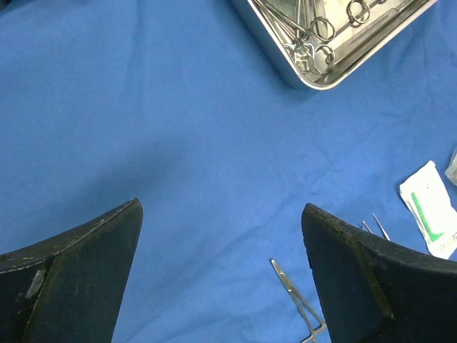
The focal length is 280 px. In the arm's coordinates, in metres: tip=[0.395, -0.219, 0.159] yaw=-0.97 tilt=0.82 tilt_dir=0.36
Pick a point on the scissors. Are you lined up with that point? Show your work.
Scissors: at (298, 300)
Spot straight below the gripper: (188, 180)
Error right in the picture: about 0.126 m
Error up in the picture: about -0.141 m
Picture right, in the arm's axes = (cos(yaw), sin(yaw)) = (cos(-0.97), sin(-0.97)) = (0.565, -0.825)
Picture up, in the arm's axes = (-sin(yaw), cos(yaw)) = (0.825, 0.565)
Move = error right * picture right + error up * picture up = 0.126 * (0.565, -0.825) + (-0.141) * (0.825, 0.565) = (-0.045, -0.184) m
Target = tip + move = (0.395, -0.219) + (-0.045, -0.184) = (0.350, -0.403) m
Length of the move = sqrt((-0.045)^2 + (-0.184)^2) = 0.189 m
Lined up (within 0.02 m)? 0.189 >= 0.02, so no
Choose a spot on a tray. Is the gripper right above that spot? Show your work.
Tray: at (355, 42)
Spot straight below the gripper: (188, 180)
Error right in the picture: about 0.186 m
Error up in the picture: about 0.153 m
Picture right, in the arm's axes = (cos(yaw), sin(yaw)) = (cos(-0.97), sin(-0.97)) = (0.565, -0.825)
Picture up, in the arm's axes = (-sin(yaw), cos(yaw)) = (0.825, 0.565)
Move = error right * picture right + error up * picture up = 0.186 * (0.565, -0.825) + 0.153 * (0.825, 0.565) = (0.231, -0.067) m
Target = tip + move = (0.395, -0.219) + (0.231, -0.067) = (0.626, -0.286) m
Length of the move = sqrt(0.231^2 + (-0.067)^2) = 0.241 m
Lined up (within 0.02 m)? 0.241 >= 0.02, so no
